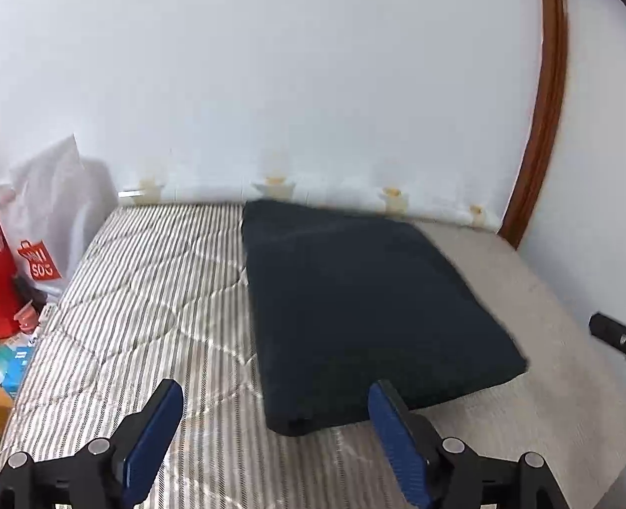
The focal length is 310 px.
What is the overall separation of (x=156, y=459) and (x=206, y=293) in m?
0.295

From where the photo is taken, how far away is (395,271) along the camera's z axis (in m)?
0.327

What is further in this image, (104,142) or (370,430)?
(104,142)

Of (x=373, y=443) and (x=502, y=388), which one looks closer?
(x=373, y=443)

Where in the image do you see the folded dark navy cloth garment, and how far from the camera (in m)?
(361,306), 0.275 m

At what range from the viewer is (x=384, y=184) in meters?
0.648

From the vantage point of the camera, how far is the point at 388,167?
2.062ft

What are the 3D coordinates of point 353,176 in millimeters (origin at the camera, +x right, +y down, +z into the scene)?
(87, -163, 627)

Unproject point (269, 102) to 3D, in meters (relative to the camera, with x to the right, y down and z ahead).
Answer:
(-0.070, -0.283, 0.518)

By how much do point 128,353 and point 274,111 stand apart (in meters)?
0.470

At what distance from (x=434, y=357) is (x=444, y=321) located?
47 millimetres

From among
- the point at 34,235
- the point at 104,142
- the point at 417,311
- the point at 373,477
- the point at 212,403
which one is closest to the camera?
the point at 373,477

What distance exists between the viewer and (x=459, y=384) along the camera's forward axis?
0.227 metres

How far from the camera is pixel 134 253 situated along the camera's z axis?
39.9 cm

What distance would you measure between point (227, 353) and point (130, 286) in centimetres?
17.1

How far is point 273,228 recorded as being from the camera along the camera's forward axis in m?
0.395

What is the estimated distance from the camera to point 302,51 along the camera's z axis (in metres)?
0.470

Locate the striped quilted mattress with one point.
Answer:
[161,296]

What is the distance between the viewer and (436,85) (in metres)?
0.539
